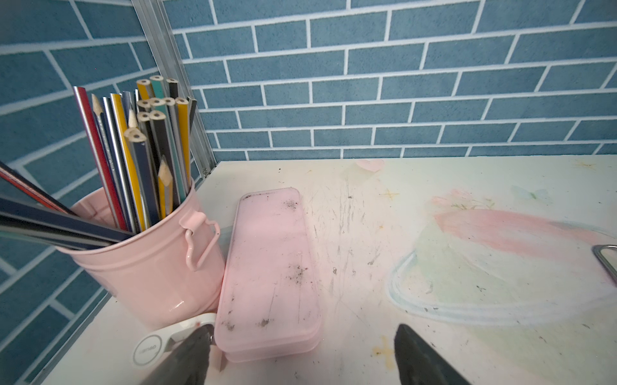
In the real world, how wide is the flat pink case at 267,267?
9 centimeters
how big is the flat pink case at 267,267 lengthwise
20 centimeters
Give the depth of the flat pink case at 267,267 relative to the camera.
22 centimeters
